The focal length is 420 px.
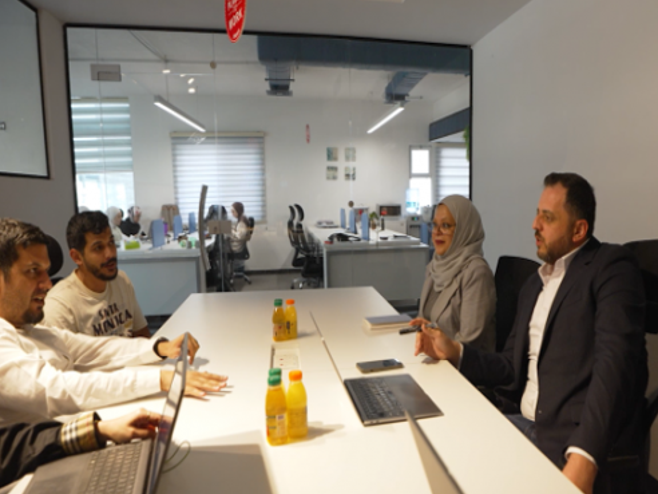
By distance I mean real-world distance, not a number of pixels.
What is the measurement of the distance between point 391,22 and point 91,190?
2974 mm

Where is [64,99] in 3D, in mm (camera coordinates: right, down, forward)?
(-2240, -1247, 3448)

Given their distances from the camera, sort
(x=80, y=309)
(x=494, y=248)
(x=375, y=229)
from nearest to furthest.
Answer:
(x=80, y=309), (x=494, y=248), (x=375, y=229)

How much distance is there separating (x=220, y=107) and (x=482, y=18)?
7.77ft

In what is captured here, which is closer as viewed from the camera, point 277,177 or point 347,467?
point 347,467

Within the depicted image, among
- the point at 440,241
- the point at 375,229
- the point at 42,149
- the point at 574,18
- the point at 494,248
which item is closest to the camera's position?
the point at 440,241

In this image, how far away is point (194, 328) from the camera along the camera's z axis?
207 centimetres

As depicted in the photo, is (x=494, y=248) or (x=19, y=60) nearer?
(x=19, y=60)

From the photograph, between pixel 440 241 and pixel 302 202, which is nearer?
pixel 440 241

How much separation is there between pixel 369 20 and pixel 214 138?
5.71 ft

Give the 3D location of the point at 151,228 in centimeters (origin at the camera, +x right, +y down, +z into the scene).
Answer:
(-172, -18, 400)

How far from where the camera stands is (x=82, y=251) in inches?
72.2

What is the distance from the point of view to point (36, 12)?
3103mm

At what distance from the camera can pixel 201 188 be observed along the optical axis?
4021 millimetres

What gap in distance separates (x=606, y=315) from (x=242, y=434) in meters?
1.11

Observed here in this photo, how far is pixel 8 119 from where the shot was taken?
2.69 metres

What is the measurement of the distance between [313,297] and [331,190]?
182cm

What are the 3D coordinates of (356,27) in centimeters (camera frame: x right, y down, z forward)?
(22, -182, 355)

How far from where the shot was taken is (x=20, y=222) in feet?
3.86

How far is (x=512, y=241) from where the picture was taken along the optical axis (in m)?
3.47

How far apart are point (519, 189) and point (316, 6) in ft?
6.73

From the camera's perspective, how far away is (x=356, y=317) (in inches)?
87.3

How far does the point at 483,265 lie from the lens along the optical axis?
1.95m
